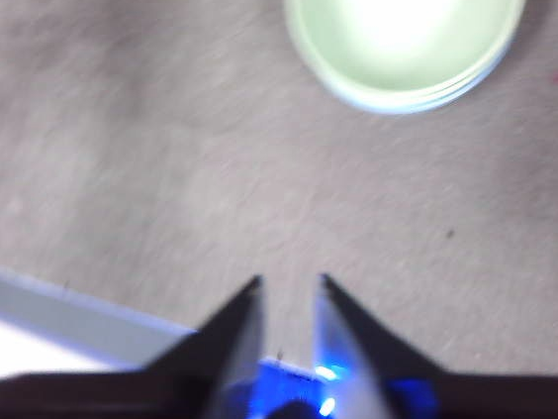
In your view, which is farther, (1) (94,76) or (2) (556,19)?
(1) (94,76)

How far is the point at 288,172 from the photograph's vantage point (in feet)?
1.216

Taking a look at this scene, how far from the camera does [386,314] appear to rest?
335 millimetres

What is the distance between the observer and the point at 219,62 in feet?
1.314

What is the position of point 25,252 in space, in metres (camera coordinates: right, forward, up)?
(-0.252, 0.455, -0.042)

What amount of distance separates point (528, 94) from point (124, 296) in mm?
371

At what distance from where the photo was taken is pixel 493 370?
30.8 cm

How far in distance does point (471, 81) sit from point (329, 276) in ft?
0.568

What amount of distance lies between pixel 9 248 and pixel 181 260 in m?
0.197

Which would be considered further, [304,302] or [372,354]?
[304,302]

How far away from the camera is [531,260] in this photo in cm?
30.5

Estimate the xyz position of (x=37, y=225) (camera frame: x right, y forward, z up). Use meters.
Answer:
(-0.240, 0.453, -0.016)

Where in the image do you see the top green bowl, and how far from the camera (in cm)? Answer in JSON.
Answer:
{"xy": [409, 24], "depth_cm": 34.6}

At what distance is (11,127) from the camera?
47.6 centimetres

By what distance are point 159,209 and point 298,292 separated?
149 mm

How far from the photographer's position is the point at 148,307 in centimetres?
40.4

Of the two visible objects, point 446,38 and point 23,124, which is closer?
point 446,38

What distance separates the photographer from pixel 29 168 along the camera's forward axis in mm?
463
